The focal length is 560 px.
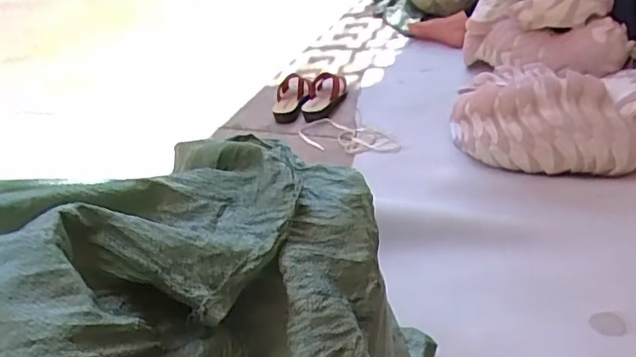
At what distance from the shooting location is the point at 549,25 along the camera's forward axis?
4.793 ft

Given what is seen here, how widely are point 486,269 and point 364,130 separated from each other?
2.021 ft

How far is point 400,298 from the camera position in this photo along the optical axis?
882 mm

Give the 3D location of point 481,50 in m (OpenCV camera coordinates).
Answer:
(0.501, -0.392, 1.706)

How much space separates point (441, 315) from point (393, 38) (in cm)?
146.1

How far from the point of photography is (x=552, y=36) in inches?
57.32

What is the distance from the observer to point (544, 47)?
1.437 meters

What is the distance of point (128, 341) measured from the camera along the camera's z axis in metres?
0.447

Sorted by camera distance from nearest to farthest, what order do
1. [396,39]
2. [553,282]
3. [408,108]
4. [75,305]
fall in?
[75,305]
[553,282]
[408,108]
[396,39]

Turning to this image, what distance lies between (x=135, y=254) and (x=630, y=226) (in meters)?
0.921

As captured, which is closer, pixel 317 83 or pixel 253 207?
pixel 253 207

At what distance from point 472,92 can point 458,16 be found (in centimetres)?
64.4

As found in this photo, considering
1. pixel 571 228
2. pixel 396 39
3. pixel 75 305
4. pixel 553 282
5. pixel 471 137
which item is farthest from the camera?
pixel 396 39

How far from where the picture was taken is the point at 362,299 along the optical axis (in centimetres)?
57.6

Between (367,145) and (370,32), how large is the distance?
3.369 ft

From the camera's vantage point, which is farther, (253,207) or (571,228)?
(571,228)

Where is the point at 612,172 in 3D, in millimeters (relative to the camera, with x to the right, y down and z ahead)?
(600, -12, 1132)

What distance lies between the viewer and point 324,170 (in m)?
0.658

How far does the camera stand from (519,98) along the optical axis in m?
1.146

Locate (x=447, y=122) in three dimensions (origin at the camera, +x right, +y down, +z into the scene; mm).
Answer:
(323, -140, 1388)

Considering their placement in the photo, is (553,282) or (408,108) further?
(408,108)

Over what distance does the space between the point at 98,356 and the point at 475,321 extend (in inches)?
24.04

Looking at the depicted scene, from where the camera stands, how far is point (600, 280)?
902 mm
